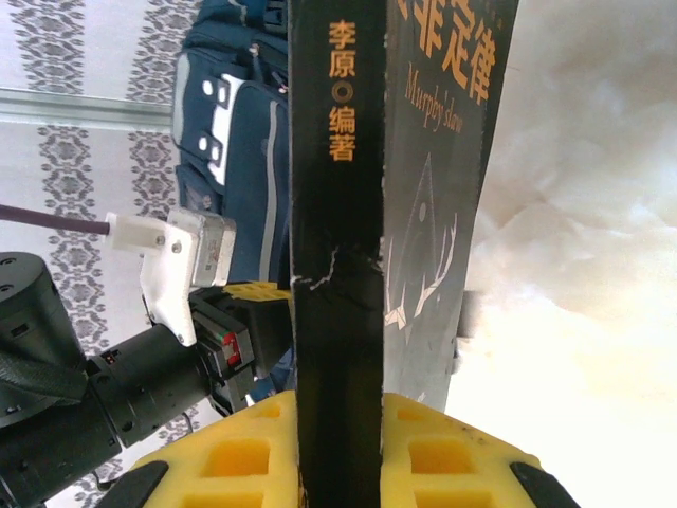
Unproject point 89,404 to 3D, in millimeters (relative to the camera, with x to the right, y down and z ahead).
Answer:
(-126, 74, 209)

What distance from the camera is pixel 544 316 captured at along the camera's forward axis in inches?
8.48

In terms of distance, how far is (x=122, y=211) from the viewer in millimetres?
724

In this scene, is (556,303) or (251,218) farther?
(251,218)

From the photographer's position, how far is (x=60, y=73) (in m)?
0.597

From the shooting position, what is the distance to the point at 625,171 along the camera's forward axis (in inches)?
7.00

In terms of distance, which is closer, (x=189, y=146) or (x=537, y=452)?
(x=537, y=452)

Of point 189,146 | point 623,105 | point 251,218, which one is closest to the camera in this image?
point 623,105

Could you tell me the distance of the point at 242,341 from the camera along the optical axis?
236mm

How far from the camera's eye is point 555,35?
0.197 metres

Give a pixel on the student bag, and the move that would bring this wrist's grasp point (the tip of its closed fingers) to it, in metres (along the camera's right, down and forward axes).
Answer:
[238,138], offset (-0.094, -0.147, 0.293)

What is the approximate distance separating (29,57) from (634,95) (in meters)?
0.688

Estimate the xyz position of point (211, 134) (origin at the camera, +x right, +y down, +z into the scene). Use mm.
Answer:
(-138, -133, 448)

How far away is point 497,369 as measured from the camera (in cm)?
24.3

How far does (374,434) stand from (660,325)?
0.168 metres

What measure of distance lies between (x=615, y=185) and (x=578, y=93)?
0.046m

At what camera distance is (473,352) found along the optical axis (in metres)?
0.257

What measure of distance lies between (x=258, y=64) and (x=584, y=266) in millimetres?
295
